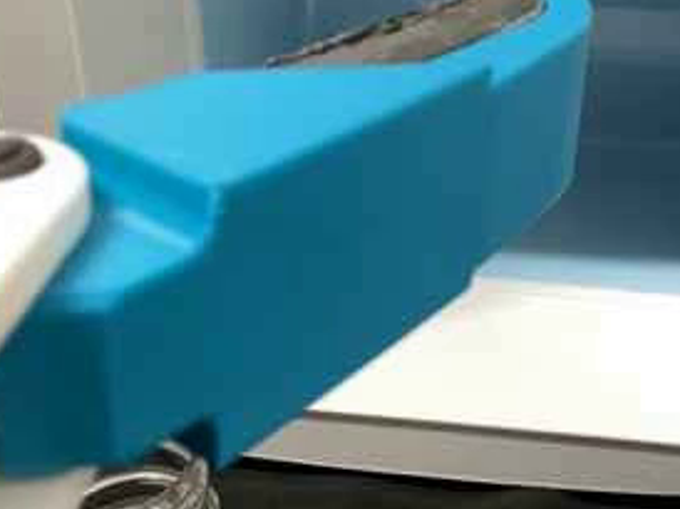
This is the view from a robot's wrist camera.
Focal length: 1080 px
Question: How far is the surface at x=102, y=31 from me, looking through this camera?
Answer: 0.344 m.

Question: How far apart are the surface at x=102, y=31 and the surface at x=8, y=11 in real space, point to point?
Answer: 0.028 m.

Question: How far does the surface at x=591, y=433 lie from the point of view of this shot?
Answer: 0.361 m.

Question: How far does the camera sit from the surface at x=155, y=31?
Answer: 0.378 m.

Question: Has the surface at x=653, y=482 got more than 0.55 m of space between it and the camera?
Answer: No.

